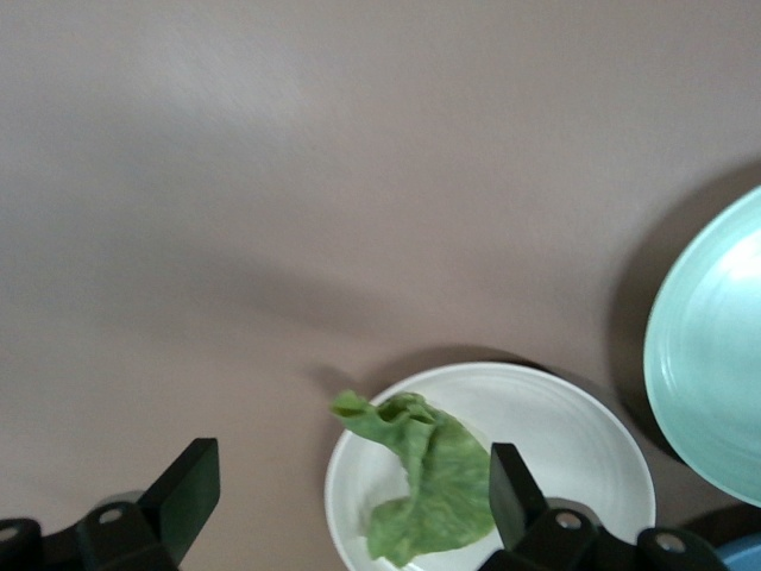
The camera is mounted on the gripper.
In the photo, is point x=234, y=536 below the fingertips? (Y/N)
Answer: Y.
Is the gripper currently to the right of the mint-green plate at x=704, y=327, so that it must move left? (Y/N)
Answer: N
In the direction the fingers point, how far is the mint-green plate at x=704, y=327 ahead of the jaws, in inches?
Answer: 4 inches forward.
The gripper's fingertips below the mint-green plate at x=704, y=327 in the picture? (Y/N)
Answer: Y.
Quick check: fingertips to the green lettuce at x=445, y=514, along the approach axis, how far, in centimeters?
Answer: 13 centimeters ahead.
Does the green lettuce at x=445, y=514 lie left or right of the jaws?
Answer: Right for the green lettuce at x=445, y=514.
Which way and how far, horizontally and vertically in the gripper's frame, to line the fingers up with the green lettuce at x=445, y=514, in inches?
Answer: It's 2 inches right and 4 inches down.
